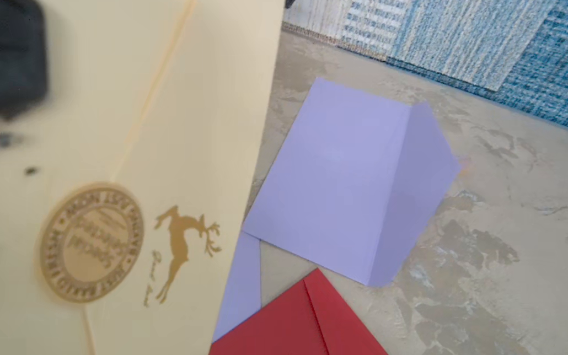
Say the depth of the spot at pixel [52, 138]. 0.059 meters.
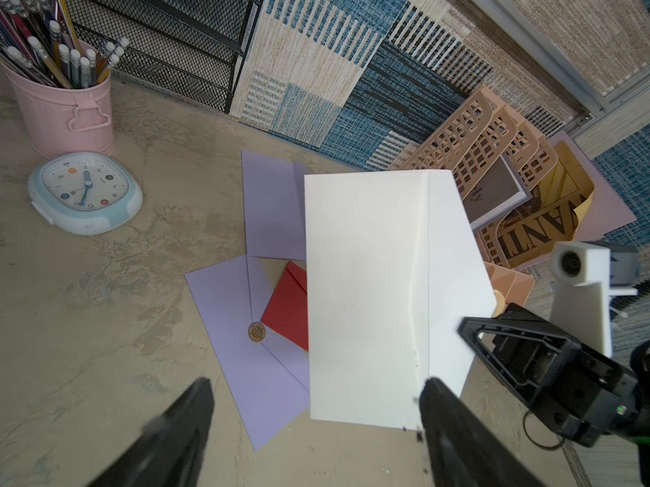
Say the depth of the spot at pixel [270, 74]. 0.498 meters.
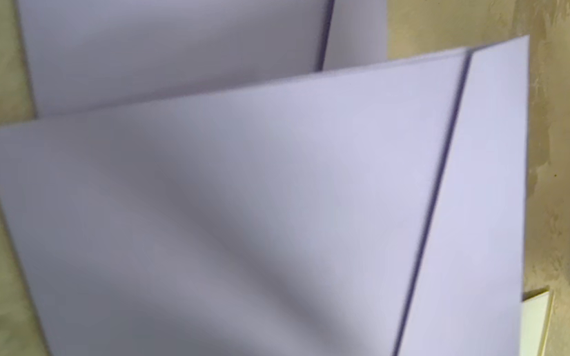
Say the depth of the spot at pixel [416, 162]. 0.101 meters.
